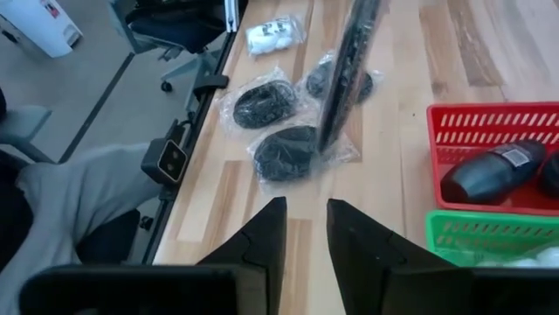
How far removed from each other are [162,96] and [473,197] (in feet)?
6.428

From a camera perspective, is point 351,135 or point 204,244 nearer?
point 204,244

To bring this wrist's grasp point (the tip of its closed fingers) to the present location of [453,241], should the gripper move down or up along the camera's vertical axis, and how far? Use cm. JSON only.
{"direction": "down", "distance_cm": 5.6}

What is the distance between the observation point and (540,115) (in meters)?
0.268

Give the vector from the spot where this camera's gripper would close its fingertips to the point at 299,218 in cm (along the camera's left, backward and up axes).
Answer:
(-1.1, -20.7, -4.8)

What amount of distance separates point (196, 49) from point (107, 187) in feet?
2.520

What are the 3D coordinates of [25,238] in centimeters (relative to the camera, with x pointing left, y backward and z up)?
(55.4, -61.4, -17.3)

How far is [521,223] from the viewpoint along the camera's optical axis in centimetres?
21.7

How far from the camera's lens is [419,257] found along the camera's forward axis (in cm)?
6.2

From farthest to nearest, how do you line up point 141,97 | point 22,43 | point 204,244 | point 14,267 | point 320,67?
point 22,43
point 141,97
point 14,267
point 320,67
point 204,244

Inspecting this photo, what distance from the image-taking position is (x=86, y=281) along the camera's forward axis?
35 millimetres

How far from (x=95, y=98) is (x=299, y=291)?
235.6cm

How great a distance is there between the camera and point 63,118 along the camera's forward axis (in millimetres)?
2049

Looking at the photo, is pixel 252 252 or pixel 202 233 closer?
pixel 252 252

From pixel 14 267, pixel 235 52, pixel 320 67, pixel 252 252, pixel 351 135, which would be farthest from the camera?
pixel 14 267

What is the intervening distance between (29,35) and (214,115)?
9.757 feet

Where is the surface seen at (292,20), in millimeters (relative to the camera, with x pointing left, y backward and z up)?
(-22, -496, 242)

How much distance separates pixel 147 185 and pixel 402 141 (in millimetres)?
711

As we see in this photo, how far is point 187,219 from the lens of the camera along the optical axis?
348 millimetres

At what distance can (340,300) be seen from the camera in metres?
0.263

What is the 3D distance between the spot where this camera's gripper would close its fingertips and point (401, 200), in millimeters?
227

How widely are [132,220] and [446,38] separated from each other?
82.4 centimetres

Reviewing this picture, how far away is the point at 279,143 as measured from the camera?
1.230 feet

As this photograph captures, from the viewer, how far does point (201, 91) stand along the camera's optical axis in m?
0.472

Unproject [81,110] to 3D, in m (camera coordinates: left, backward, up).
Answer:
(1.441, -2.049, 0.350)

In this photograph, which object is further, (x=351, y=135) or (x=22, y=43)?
(x=22, y=43)

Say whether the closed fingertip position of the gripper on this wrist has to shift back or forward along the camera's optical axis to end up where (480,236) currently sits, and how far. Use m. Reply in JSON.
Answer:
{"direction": "forward", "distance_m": 0.131}
